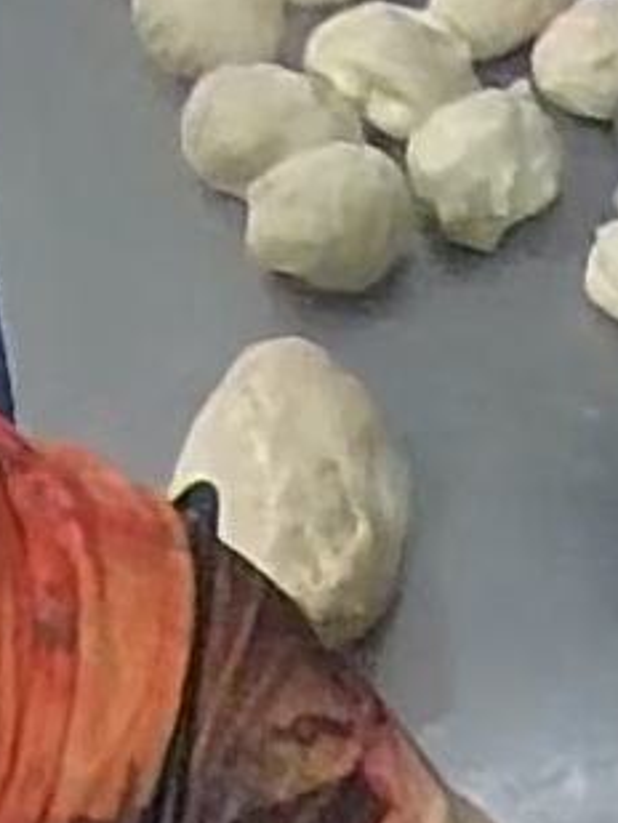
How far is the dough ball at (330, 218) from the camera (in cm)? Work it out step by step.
Edges: (244, 222), (417, 222)
Physical size: about 7.5 cm
Size in the image = 417 - 244 = 173 px
Focal length: about 1710 px
Distance = focal length * physical size / size in the image = 1710 * 7.5 / 173 = 74.1 cm
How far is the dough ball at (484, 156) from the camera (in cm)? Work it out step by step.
Edges: (425, 210), (553, 119)
Physical size: about 7.0 cm
Size in the image = sqrt((553 - 425)^2 + (210 - 119)^2) = 157 px
Distance = focal length * physical size / size in the image = 1710 * 7.0 / 157 = 76.2 cm
